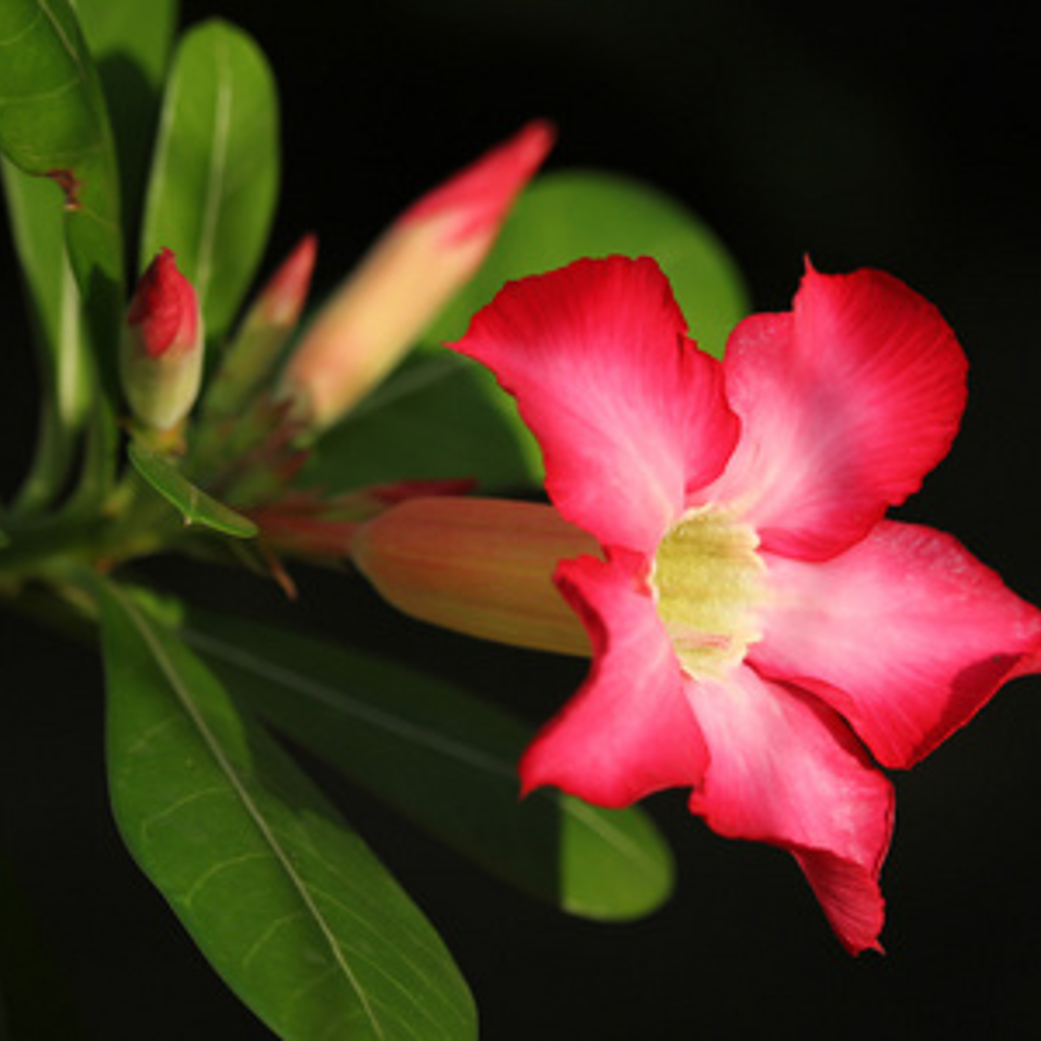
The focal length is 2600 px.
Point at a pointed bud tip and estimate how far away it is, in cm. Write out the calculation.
Position in the image: (161, 345)
Edge pixels: (161, 428), (164, 251)
Size in the image = sqrt((164 - 161)^2 + (428 - 251)^2) = 177 px
Physical size: about 1.4 cm
Depth = focal length * physical size / size in the image = 2600 * 1.4 / 177 = 20.6 cm
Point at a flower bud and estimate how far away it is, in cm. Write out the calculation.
Position in the image: (407, 279)
Edge pixels: (300, 407), (543, 123)
Size in the image = sqrt((543 - 300)^2 + (407 - 123)^2) = 374 px
Physical size: about 3.5 cm
Depth = focal length * physical size / size in the image = 2600 * 3.5 / 374 = 24.3 cm
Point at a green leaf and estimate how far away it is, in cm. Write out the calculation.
Position in the image: (442, 768)
Edge pixels: (189, 615), (664, 900)
Size in the image = sqrt((664 - 189)^2 + (900 - 615)^2) = 554 px
Physical size: about 5.4 cm
Depth = focal length * physical size / size in the image = 2600 * 5.4 / 554 = 25.3 cm
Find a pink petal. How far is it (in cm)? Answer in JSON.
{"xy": [900, 636], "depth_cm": 20.6}
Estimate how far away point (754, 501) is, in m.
0.208
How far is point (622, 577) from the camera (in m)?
0.190
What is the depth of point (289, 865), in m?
0.197
